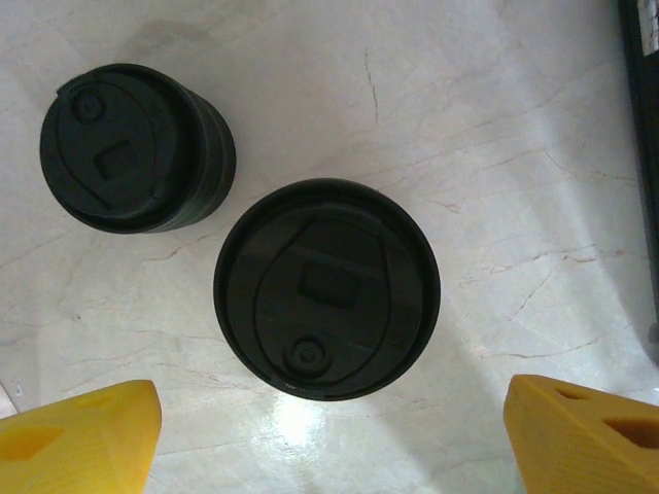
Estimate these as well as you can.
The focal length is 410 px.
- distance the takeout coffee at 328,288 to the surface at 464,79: 181 mm
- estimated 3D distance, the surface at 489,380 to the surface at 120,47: 325 mm
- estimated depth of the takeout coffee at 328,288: 138 mm
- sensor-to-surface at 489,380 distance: 272 mm
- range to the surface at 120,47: 255 mm
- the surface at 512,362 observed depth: 270 mm
